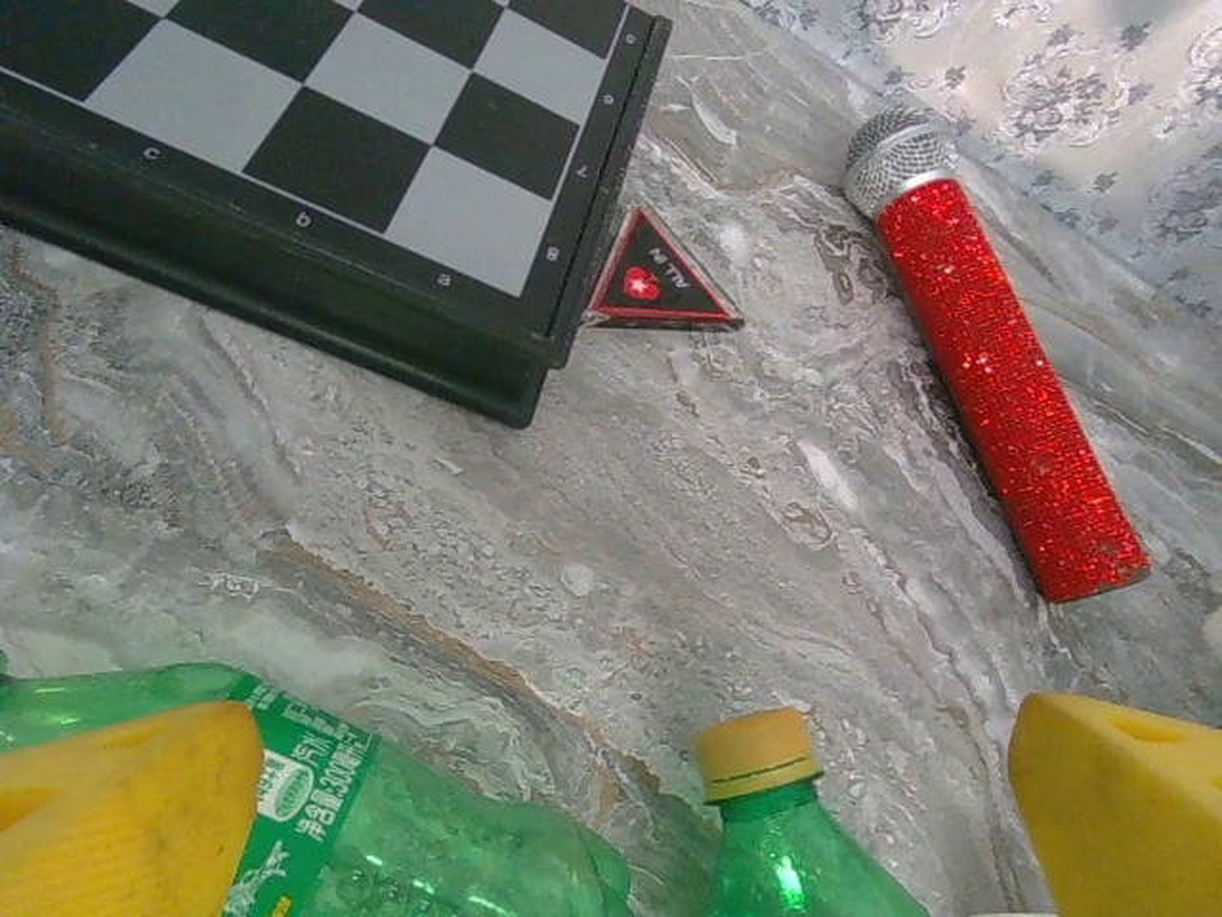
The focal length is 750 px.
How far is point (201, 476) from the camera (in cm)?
20.4
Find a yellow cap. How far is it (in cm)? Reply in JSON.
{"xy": [753, 753], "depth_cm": 18.7}
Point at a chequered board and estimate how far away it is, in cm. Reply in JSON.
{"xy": [426, 125], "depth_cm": 23.1}
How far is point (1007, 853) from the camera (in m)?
0.253
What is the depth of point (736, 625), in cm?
24.9
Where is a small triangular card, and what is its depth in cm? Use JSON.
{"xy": [655, 287], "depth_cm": 28.6}
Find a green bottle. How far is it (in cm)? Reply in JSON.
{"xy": [787, 864], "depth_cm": 17.7}
